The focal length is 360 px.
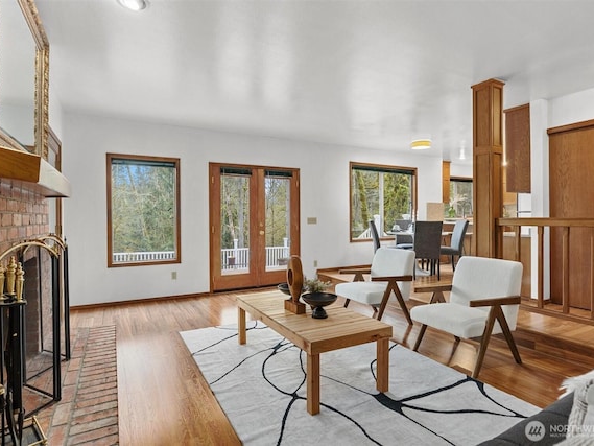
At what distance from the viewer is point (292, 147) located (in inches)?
242

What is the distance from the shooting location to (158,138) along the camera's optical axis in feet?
16.4

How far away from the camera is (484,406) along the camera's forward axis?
7.09 feet

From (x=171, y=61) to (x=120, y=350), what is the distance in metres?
2.58

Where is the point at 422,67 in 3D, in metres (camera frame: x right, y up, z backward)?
(1.13, 1.41, -3.26)

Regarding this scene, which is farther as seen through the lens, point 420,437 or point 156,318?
point 156,318

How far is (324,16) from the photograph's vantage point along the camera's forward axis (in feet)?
7.87

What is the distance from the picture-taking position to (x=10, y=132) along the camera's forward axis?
5.99ft

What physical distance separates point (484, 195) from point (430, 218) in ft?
12.0

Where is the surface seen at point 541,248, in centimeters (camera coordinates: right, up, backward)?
(233, -24, -347)

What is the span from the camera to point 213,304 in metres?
4.83

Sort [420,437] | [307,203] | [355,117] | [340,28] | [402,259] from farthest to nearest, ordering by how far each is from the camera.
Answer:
1. [307,203]
2. [355,117]
3. [402,259]
4. [340,28]
5. [420,437]

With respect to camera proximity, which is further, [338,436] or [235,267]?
[235,267]

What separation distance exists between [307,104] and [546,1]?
8.13 ft

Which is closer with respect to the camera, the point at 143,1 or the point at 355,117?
the point at 143,1

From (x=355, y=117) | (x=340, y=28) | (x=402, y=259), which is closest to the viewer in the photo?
(x=340, y=28)

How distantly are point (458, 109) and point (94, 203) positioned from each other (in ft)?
15.8

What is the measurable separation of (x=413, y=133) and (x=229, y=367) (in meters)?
4.62

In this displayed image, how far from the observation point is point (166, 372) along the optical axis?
106 inches

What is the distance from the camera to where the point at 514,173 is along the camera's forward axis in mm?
4537

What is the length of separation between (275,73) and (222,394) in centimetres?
273

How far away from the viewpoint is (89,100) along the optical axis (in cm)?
398

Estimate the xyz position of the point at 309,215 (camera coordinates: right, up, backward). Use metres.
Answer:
(0.22, 0.13, -6.35)
